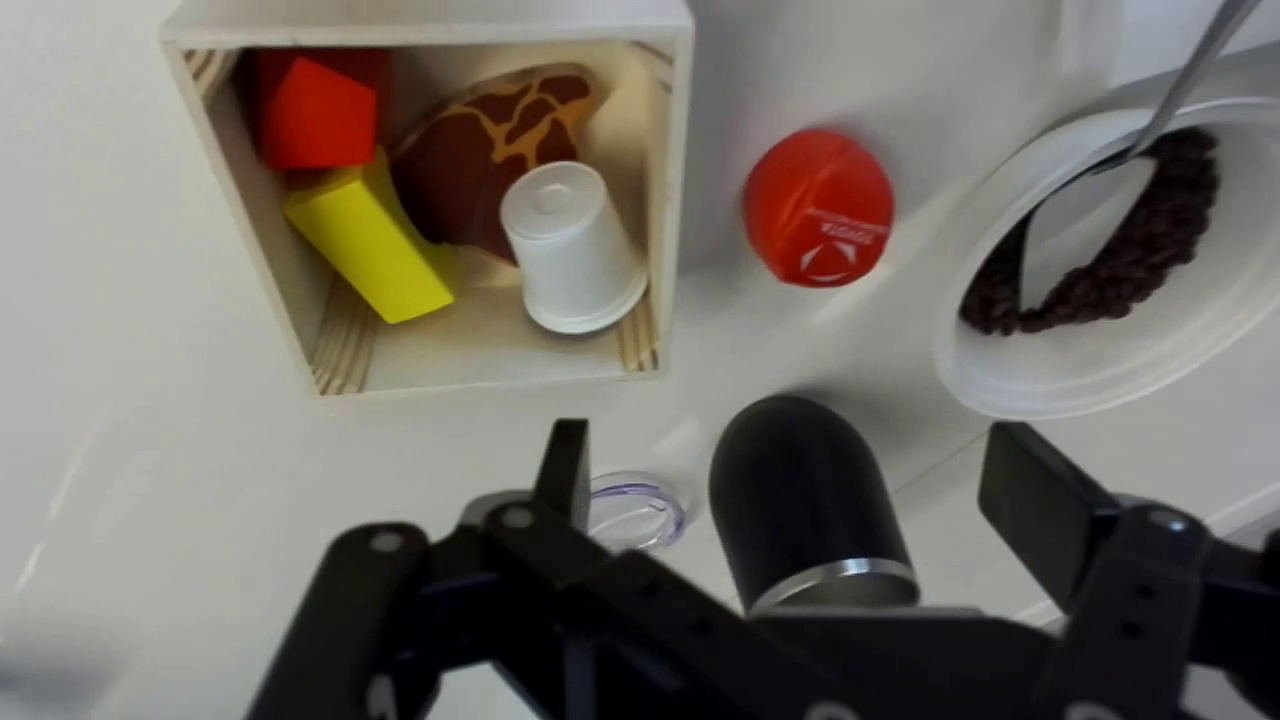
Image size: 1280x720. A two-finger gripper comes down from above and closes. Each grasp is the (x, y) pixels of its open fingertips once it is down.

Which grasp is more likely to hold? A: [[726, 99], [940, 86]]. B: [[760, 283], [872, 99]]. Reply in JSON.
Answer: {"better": "B", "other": "misses"}

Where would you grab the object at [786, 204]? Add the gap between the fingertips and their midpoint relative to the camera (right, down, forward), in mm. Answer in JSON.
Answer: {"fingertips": [[724, 250], [899, 144]], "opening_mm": 75, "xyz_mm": [63, -64, 284]}

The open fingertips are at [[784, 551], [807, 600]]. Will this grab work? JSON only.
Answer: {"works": false, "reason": "finger_hits_object"}

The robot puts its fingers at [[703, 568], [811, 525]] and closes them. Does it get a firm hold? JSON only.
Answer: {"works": false, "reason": "finger_hits_object"}

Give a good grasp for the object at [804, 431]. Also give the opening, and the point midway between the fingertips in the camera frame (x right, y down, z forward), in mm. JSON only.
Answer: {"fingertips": [[720, 568], [909, 519]], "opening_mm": 90, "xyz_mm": [79, 84, 341]}

